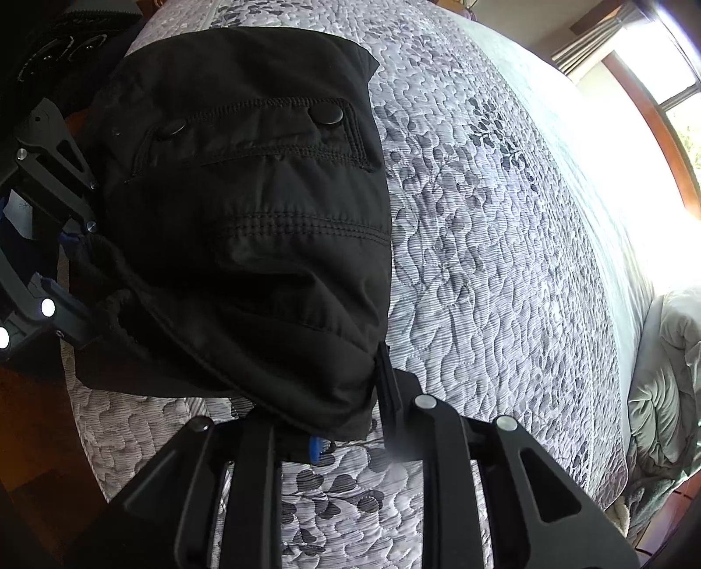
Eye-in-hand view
The estimated depth of the surface at (361,161) from the camera is eleven centimetres.
The distance between the lens and the surface at (458,337) is twenty-one centimetres.
The distance between the camera and the surface at (501,128) comes out to thirty-three centimetres.
The camera sees the surface at (557,131) at a depth of forty-seven centimetres.
In camera coordinates, the surface at (426,86) has a depth of twenty-nine centimetres.
